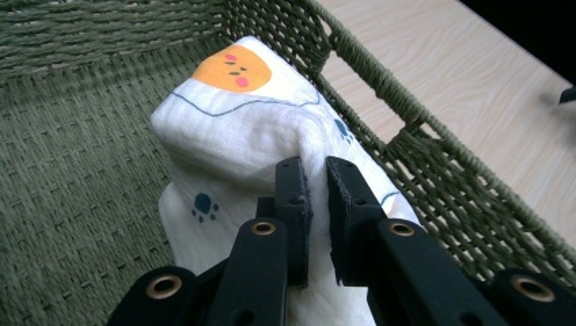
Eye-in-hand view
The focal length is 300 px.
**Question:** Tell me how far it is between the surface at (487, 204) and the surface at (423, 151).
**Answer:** About 5 cm, straight-line.

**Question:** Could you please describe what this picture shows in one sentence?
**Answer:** A black robotic gripper is holding a white cloth with an orange face and dark paw prints on it, inside a green woven basket on a light wooden surface.

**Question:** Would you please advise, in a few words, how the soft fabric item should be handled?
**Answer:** Pinch a fold and lift gently.

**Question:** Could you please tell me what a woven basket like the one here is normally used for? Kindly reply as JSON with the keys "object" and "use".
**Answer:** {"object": "woven basket", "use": "storing or carrying household items"}

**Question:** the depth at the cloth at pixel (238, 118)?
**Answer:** 12 cm or so.

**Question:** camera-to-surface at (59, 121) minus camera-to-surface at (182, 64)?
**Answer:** -6 cm, approximately.

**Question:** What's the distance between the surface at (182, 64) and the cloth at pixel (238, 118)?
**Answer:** About 22 cm.

